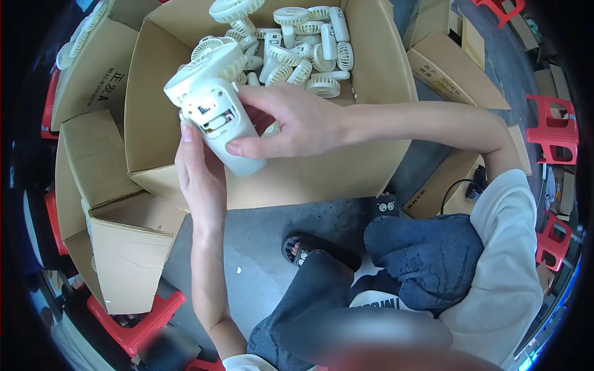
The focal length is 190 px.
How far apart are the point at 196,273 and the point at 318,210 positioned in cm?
42.1

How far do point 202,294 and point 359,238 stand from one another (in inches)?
19.12

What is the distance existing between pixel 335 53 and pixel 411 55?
0.775 ft

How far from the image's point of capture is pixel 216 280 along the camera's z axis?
23.2cm

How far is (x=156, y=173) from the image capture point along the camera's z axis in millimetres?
286

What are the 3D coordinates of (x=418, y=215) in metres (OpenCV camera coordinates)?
(0.337, 0.081, 0.468)

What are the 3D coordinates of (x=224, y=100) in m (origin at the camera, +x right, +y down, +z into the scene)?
(-0.058, -0.066, 0.125)

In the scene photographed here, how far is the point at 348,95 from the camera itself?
0.486m

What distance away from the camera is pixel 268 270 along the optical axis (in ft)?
2.064

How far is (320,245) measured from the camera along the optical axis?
23.38 inches

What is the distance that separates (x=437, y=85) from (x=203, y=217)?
0.719 m

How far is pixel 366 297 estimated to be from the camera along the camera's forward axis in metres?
0.262

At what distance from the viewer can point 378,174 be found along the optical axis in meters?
0.322

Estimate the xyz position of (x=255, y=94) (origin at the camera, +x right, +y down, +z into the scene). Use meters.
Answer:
(-0.038, -0.079, 0.144)

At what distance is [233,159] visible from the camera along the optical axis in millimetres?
177

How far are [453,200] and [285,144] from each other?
0.475 m

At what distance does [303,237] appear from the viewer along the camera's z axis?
1.945ft
